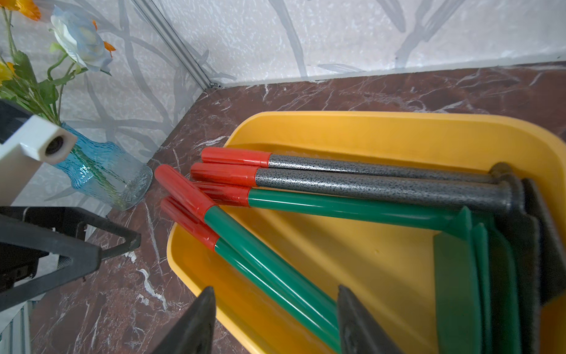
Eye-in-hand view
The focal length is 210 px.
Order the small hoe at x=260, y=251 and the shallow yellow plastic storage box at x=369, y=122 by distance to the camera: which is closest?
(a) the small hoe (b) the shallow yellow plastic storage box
a
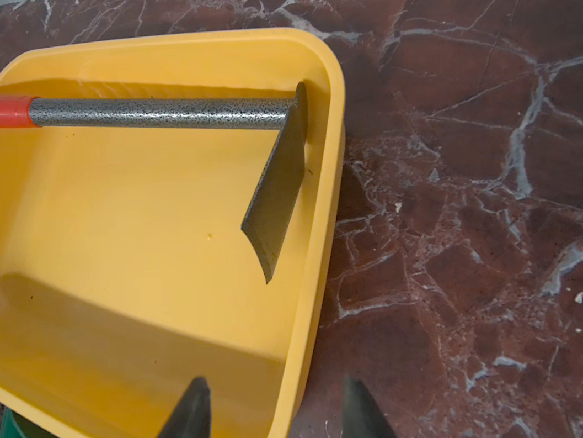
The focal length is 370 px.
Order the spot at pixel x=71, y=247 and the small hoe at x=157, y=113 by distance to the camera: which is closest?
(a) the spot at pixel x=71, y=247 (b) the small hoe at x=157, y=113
b
